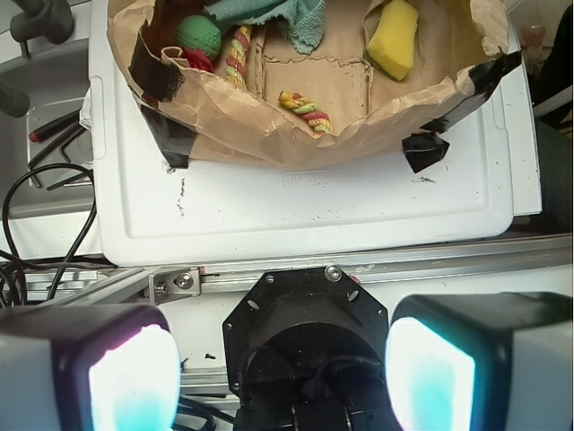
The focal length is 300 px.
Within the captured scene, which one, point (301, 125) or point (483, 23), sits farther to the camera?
point (301, 125)

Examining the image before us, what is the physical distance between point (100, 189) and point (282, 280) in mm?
210

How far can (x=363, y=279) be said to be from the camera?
295mm

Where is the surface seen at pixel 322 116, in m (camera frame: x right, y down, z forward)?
(0.048, -0.099, 0.282)

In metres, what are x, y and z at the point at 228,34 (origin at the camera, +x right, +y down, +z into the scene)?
(-0.044, -0.180, 0.281)

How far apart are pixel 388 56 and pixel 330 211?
0.15 meters

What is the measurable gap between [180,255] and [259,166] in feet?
0.39

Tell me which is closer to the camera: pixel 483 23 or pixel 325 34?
pixel 483 23

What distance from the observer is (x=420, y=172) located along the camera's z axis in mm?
290

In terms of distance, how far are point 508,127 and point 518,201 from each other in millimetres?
78

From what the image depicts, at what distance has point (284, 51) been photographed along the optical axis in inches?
11.55

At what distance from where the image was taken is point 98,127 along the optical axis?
0.30m

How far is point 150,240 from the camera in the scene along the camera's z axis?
0.30 meters

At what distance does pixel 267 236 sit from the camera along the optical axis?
0.967 feet

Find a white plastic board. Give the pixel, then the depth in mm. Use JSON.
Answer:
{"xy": [304, 206], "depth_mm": 294}

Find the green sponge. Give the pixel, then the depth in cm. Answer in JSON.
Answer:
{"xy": [394, 38], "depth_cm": 25.9}

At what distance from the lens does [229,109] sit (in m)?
0.16

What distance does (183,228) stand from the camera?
0.979 ft
